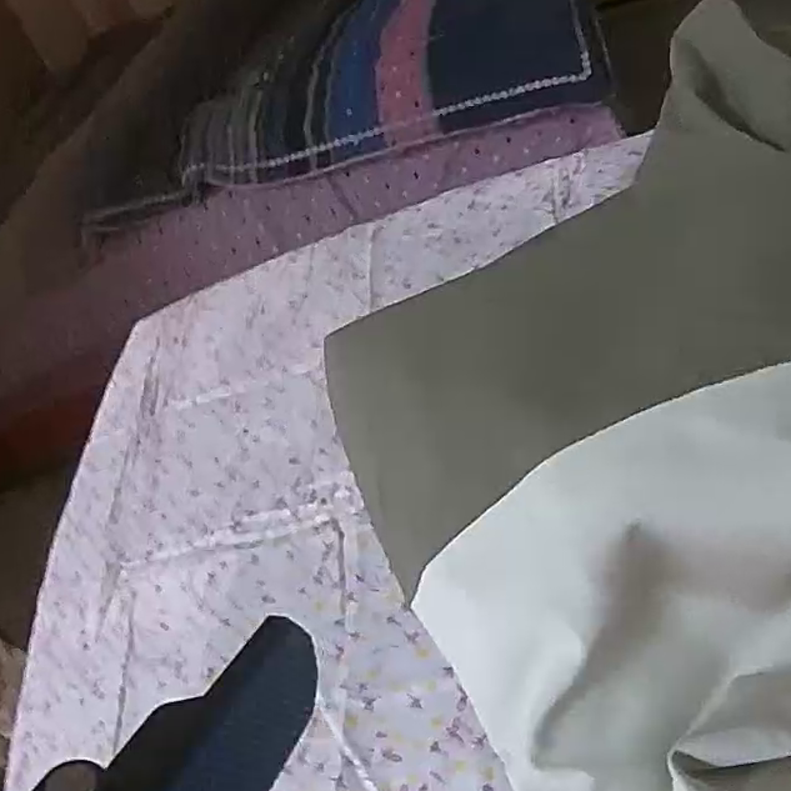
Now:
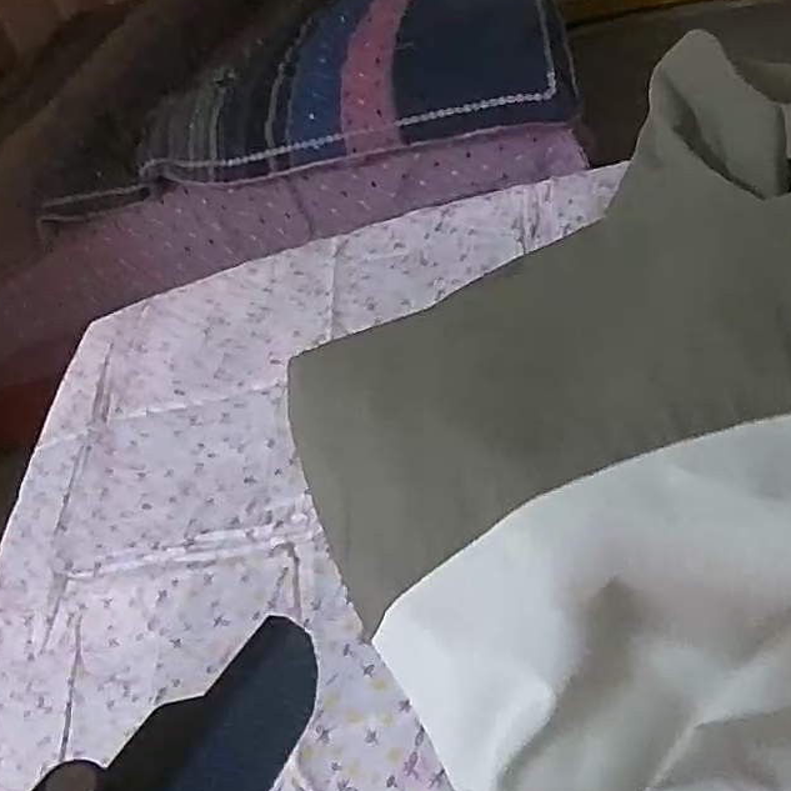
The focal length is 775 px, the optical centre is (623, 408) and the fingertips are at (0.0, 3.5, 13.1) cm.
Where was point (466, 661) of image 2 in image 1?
[499, 619]
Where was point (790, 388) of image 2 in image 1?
out of view
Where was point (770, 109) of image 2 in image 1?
out of view
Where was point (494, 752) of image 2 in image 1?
[528, 710]
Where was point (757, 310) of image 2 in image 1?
[781, 262]
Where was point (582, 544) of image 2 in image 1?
[610, 495]
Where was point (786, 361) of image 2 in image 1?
out of view
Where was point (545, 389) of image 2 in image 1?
[575, 351]
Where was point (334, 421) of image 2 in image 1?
[368, 393]
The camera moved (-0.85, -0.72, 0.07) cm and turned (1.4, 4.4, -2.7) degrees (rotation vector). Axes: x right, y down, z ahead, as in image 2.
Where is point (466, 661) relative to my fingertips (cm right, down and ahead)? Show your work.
In image 1: (499, 619)
Lens distortion: too large to triangulate
Depth by eye: about 16.9 cm
Right of the camera: about -3.6 cm
Down from the camera: about 5.8 cm
Offset = (right, down, depth) - fingertips = (-3.6, 5.8, 16.9) - (0.0, 3.5, 13.1) = (-3.6, 2.3, 3.8) cm
Between the fingers? no
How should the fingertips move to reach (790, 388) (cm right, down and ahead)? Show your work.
In image 1: out of view, so can't triangulate
Depth by eye: about 19.9 cm
Right of the camera = (x - centre x) * depth / focal length = (790 - 623) * 19.9 / 775 = 4.3 cm
Down from the camera = (y - centre y) * depth / focal length = (388 - 408) * 19.9 / 775 = -0.5 cm
Offset = (right, down, depth) - fingertips = (4.3, -0.5, 19.9) - (0.0, 3.5, 13.1) = (4.3, -4.0, 6.8) cm
Between the fingers? no
